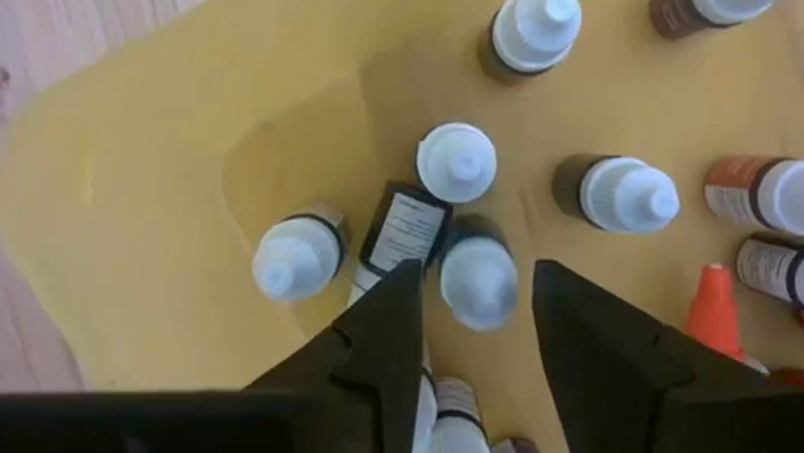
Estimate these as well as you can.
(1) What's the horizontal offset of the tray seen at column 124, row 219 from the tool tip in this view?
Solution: 97 mm to the left.
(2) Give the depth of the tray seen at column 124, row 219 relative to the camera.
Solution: 146 mm.
